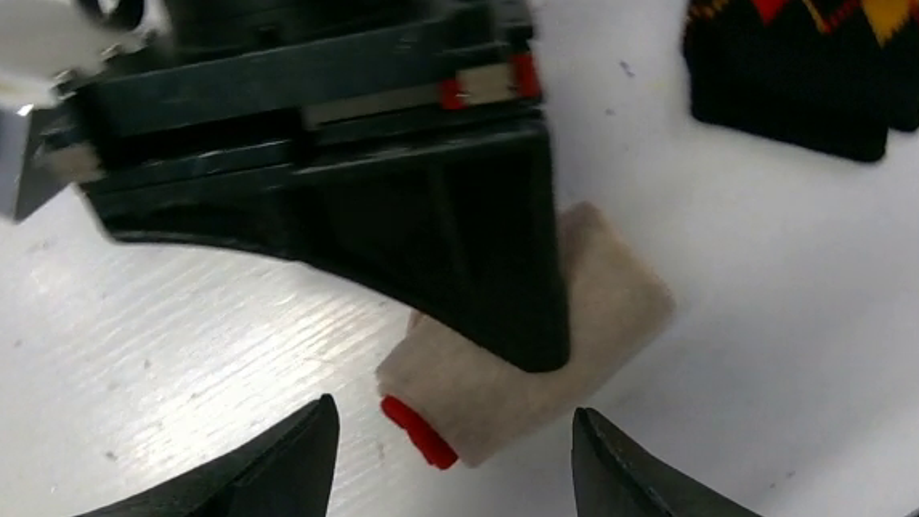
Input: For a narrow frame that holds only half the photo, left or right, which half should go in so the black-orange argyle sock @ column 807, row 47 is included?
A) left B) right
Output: B) right
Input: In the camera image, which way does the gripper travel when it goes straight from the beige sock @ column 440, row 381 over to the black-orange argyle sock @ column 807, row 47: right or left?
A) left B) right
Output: B) right
